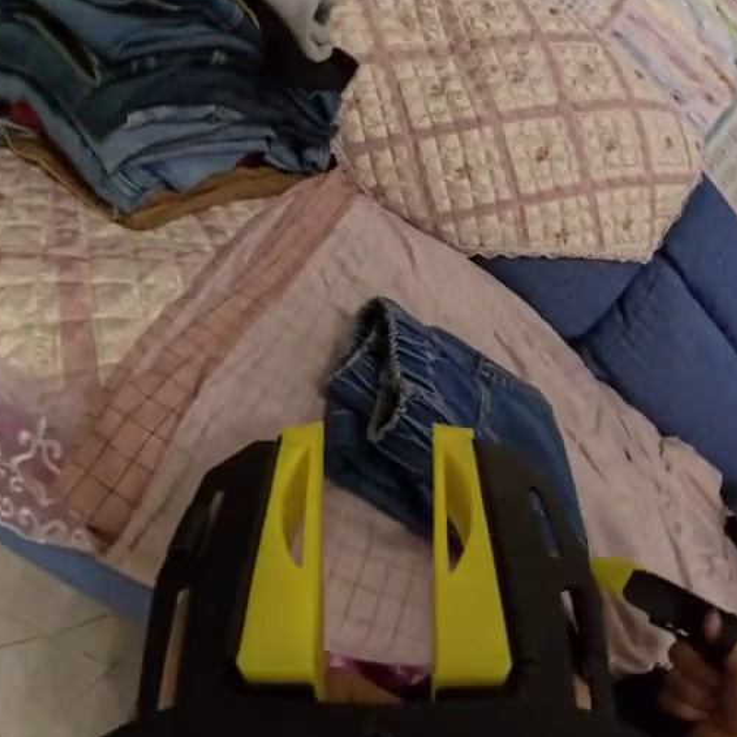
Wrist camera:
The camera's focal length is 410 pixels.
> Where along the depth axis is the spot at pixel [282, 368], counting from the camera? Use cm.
approx. 68.9 cm
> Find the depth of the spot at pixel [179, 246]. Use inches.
approx. 32.1 in
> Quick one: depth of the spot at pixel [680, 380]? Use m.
approx. 1.784 m
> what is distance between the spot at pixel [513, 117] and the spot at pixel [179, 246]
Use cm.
approx. 132.8 cm
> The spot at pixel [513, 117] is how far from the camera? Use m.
approx. 1.412 m
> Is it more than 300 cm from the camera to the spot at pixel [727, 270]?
no
